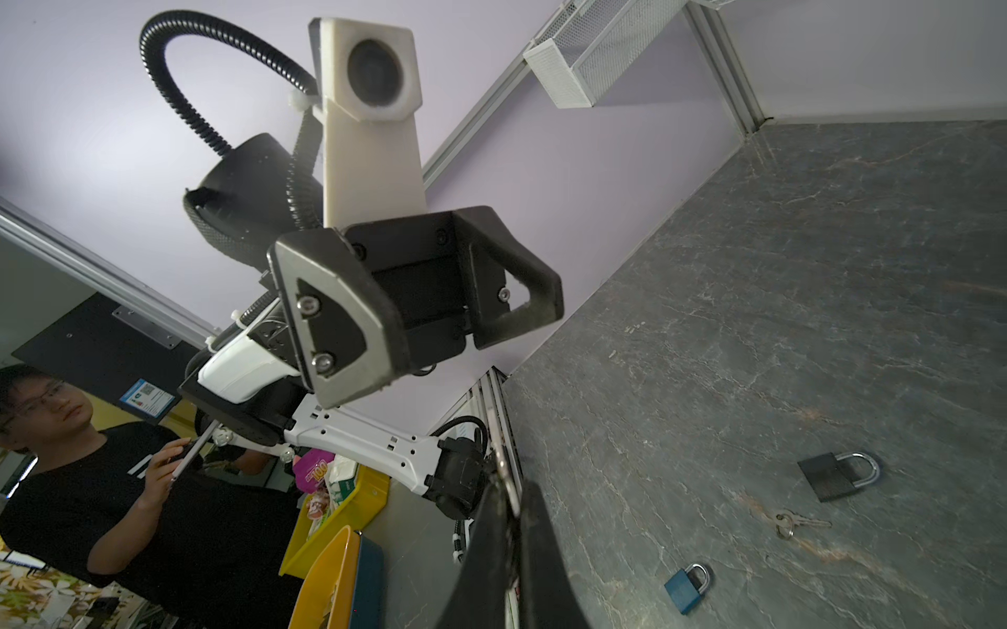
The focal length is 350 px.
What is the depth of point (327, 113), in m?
0.138
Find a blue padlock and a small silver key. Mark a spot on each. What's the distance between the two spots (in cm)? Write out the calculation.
Blue padlock: pixel (683, 593), depth ≈ 33.1 cm
Small silver key: pixel (788, 520), depth ≈ 31.3 cm
Gap across the image ≈ 11.2 cm
Depth gap = 33.1 − 31.3 = 1.8 cm
Total distance = √(gap across the image² + depth gap²) = √(11.2² + 1.8²) = 11.3 cm
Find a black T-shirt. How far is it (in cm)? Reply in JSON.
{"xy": [207, 564], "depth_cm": 100.1}
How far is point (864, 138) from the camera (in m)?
0.492
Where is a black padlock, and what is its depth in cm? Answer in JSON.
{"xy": [834, 483], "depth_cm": 30.0}
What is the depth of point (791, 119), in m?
0.621
